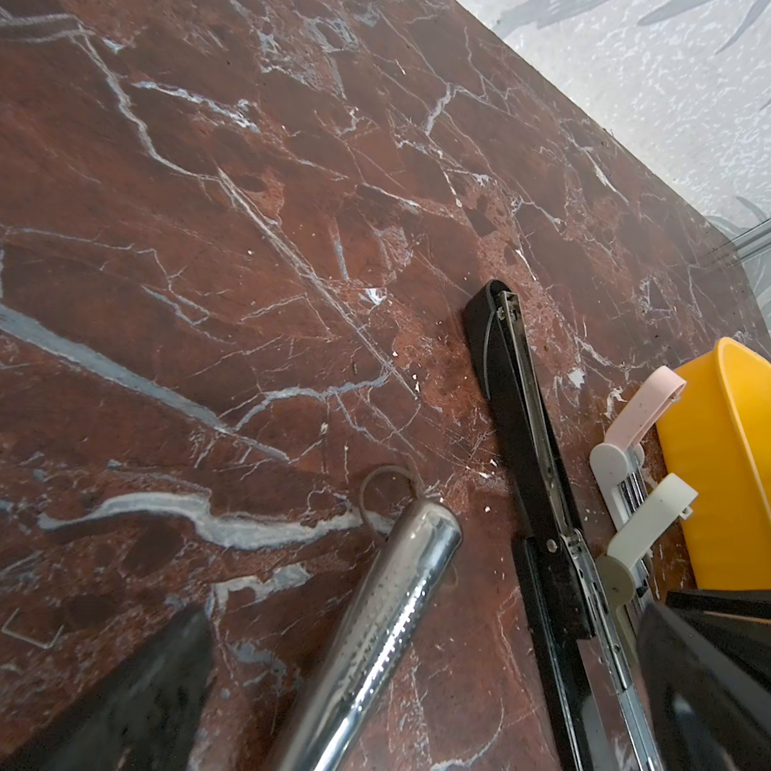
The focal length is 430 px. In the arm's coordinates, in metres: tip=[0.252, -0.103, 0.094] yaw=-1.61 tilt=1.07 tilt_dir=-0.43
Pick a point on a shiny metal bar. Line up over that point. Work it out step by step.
Shiny metal bar: pixel (333, 708)
Where the gripper would land: (282, 631)
Gap right in the image ≈ 0.011 m
Gap up in the image ≈ -0.021 m
Image right, in the arm's axes = (cos(yaw), sin(yaw)) = (cos(-1.61), sin(-1.61)) = (-0.039, -0.999)
Image up, in the arm's axes = (-sin(yaw), cos(yaw)) = (0.999, -0.039)
Move = gap right * image right + gap up * image up = 0.011 * (-0.039, -0.999) + (-0.021) * (0.999, -0.039) = (-0.021, -0.010) m
Goal = tip + move = (0.252, -0.103) + (-0.021, -0.010) = (0.231, -0.113) m
Distance to move = sqrt((-0.021)^2 + (-0.010)^2) = 0.023 m
Lined up before moving (within 0.02 m)? 0.023 >= 0.02, so no
